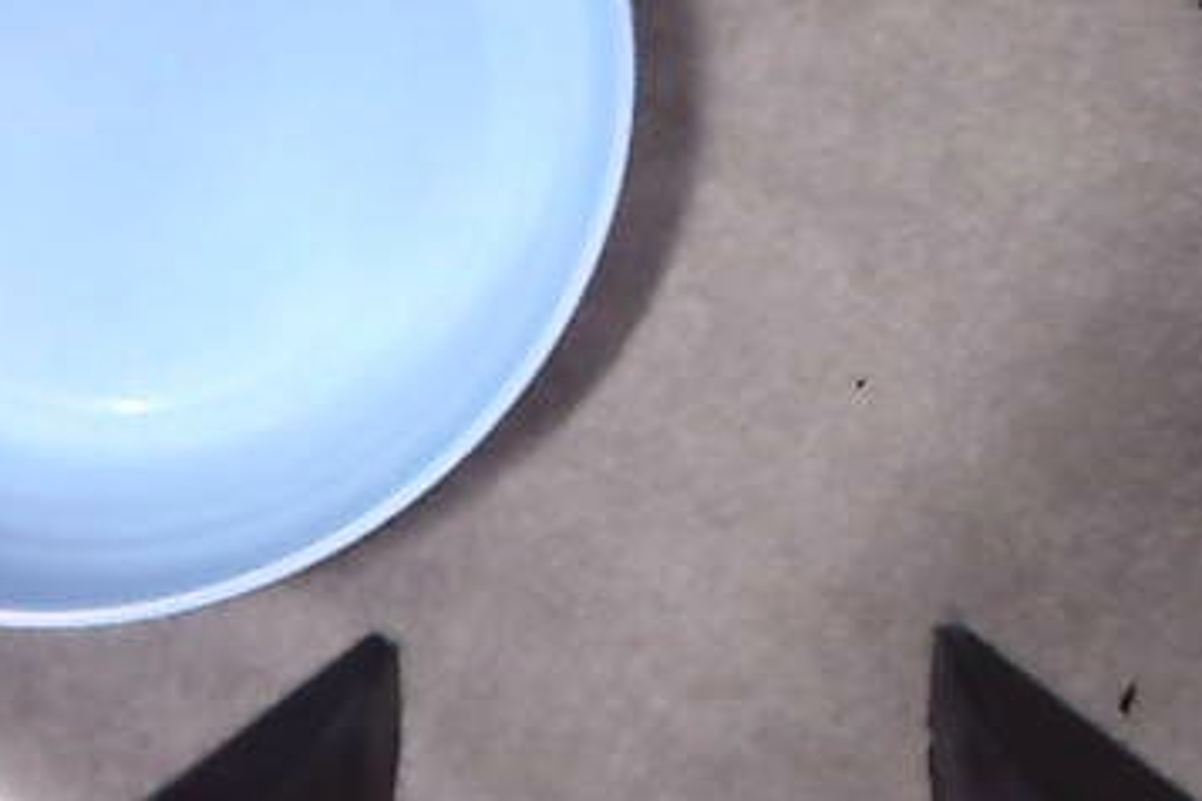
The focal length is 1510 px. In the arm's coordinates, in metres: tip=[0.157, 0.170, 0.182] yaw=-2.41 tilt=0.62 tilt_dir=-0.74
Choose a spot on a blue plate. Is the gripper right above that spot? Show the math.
Blue plate: pixel (99, 28)
Spot straight below the gripper: (713, 696)
Error right in the image: about -0.123 m
Error up in the image: about 0.128 m
Image right, in the arm's axes = (cos(yaw), sin(yaw)) = (cos(-2.41), sin(-2.41)) = (-0.744, -0.668)
Image up, in the arm's axes = (-sin(yaw), cos(yaw)) = (0.668, -0.744)
Move = error right * image right + error up * image up = -0.123 * (-0.744, -0.668) + 0.128 * (0.668, -0.744) = (0.177, -0.013) m
Target = tip + move = (0.157, 0.170) + (0.177, -0.013) = (0.334, 0.157) m
Length of the move = sqrt(0.177^2 + (-0.013)^2) = 0.177 m
Lined up (within 0.02 m)? 0.177 >= 0.02, so no
